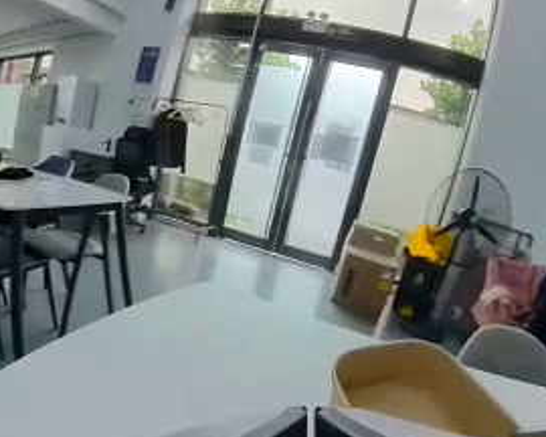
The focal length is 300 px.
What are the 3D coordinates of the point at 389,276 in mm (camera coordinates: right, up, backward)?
(1008, -494, -2489)

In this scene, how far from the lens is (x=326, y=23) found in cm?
325.9

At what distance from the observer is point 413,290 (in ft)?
8.844

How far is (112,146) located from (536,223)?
5186 millimetres

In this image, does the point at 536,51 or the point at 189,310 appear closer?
the point at 189,310

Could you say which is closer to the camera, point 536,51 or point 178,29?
point 536,51

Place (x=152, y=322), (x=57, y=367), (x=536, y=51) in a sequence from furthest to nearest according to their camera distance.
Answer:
(x=536, y=51), (x=152, y=322), (x=57, y=367)

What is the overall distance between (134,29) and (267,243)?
3.383 metres

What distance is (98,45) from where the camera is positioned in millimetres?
3927

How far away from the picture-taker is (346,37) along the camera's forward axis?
3217mm

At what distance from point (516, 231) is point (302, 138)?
254.5cm

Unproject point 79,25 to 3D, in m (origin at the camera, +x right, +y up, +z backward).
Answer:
(-2.728, 2.724, -3.678)

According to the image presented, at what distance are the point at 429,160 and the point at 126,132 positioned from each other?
3.428m

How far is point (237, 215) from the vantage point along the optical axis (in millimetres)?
3869

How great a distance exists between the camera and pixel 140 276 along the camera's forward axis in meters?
2.421

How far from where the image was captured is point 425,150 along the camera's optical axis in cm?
313.6

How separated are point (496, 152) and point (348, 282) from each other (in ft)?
6.763

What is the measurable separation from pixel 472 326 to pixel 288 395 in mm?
2752

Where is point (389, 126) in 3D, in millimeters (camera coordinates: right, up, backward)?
(1279, 1063, -3238)

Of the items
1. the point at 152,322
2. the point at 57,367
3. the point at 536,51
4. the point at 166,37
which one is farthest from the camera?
the point at 166,37

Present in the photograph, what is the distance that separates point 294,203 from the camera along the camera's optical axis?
11.949 ft

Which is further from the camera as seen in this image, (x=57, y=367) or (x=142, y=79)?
(x=142, y=79)

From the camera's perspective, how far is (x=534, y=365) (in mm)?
579
